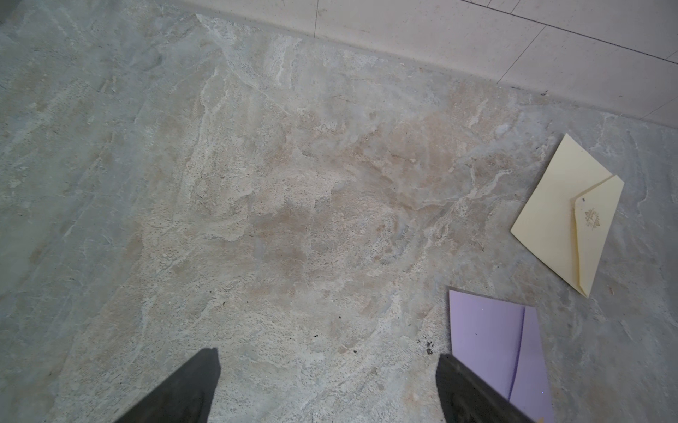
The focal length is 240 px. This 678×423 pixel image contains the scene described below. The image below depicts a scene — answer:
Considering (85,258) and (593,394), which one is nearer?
(85,258)

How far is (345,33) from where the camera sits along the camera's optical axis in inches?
15.00

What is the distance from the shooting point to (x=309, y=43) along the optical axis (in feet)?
1.164

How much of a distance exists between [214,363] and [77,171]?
0.278 meters

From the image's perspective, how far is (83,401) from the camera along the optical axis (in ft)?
0.595

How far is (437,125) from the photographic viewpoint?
0.341 m

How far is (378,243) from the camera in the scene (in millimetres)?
265

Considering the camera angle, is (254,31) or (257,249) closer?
(257,249)

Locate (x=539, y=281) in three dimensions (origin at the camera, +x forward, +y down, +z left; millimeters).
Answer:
(282, 63, -254)

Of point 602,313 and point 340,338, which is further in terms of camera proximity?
point 602,313

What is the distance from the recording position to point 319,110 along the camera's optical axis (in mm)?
315

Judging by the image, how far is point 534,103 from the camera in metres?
0.394

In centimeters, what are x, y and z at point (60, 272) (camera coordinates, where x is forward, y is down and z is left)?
(20.7, 3.8, 23.5)

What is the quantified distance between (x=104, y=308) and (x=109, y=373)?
1.97 inches

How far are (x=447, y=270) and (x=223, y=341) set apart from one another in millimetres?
239

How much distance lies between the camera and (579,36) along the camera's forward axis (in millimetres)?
360

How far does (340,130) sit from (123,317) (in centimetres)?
29.0

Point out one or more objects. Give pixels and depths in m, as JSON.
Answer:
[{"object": "cream envelope", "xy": [564, 212], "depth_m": 0.322}]
